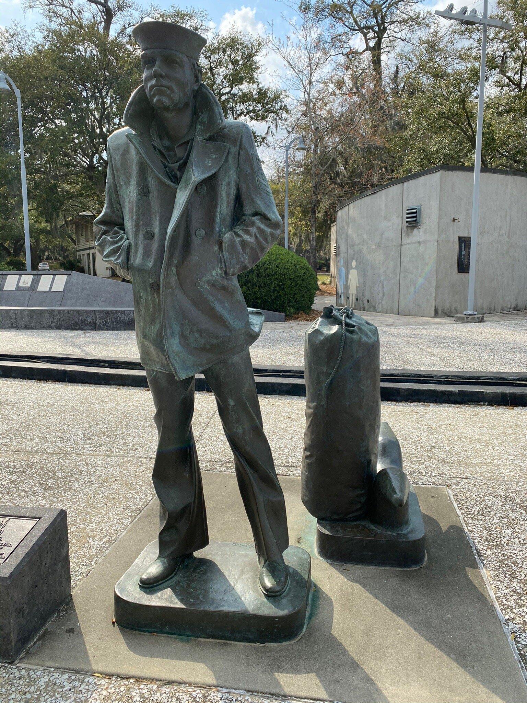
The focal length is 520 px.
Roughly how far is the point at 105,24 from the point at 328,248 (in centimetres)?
2362

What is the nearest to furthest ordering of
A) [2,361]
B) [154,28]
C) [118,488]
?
[154,28] → [118,488] → [2,361]

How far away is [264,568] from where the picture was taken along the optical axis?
2.17 m

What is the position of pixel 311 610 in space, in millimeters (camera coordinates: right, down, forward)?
(206, 1104, 2227)

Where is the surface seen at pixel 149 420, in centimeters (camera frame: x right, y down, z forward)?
(-110, 66, 502)

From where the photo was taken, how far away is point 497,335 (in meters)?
10.1

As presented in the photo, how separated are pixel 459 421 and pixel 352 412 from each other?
9.22 ft

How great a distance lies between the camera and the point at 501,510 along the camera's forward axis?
3146mm

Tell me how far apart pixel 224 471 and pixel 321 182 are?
23428 mm

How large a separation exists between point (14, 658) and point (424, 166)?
23727 mm

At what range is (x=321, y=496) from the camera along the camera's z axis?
2.70 meters

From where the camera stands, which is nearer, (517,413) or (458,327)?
(517,413)

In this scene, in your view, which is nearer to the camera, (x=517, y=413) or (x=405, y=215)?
(x=517, y=413)

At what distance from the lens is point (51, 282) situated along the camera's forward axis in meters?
13.7

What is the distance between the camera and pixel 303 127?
74.9ft

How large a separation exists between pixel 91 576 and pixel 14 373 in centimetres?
520

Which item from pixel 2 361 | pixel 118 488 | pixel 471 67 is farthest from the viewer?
pixel 471 67

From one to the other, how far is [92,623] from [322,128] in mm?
23298

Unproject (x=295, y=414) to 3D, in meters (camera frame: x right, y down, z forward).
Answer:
(0.33, 0.63, 5.24)

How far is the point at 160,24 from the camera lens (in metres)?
1.77

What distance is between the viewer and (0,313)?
11.8 meters

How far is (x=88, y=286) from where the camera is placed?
13.4 m
